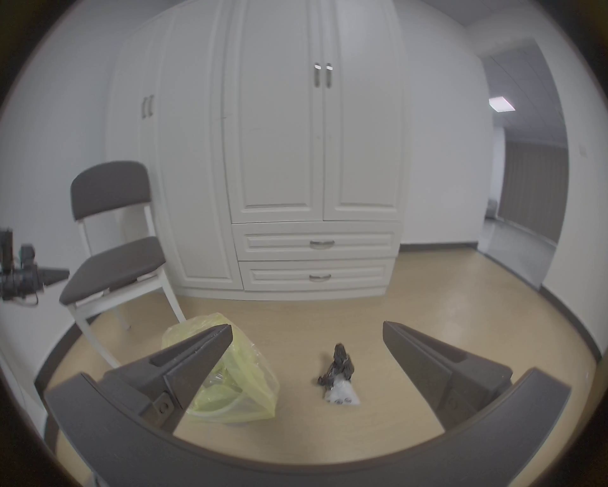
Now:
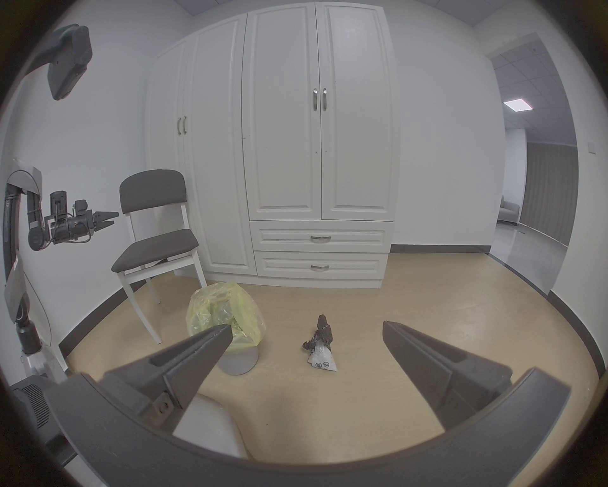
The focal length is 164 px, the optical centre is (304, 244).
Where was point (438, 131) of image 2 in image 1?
[433, 127]
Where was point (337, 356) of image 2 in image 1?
[357, 385]
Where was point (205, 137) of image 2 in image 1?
[175, 118]
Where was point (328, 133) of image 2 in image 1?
[334, 116]
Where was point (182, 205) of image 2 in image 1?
[146, 206]
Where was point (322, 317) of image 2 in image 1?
[340, 347]
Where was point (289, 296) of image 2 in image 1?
[284, 313]
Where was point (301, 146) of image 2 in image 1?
[300, 130]
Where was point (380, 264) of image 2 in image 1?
[386, 269]
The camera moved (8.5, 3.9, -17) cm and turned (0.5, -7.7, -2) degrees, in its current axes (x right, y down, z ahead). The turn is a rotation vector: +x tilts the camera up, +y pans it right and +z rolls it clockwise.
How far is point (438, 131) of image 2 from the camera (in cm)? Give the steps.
Same point in image 1: (433, 127)
Lens distortion: too large to triangulate
Depth ≈ 98.9 cm
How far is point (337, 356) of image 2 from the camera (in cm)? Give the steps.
Same point in image 1: (357, 385)
Lens distortion: too large to triangulate
Depth ≈ 58.8 cm
